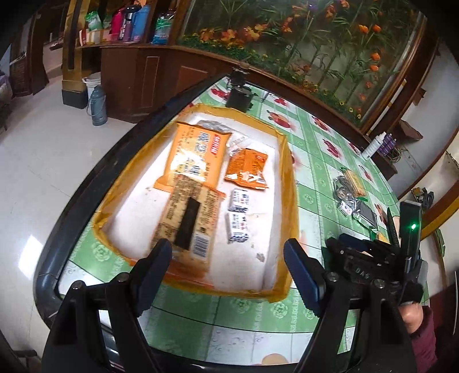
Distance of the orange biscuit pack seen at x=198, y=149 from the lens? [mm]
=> Around 220 mm.
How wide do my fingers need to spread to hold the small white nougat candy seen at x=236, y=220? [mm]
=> Around 23 mm.
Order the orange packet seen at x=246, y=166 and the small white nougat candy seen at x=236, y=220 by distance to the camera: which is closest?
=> The small white nougat candy.
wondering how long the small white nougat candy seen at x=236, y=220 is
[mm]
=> Around 35 mm.
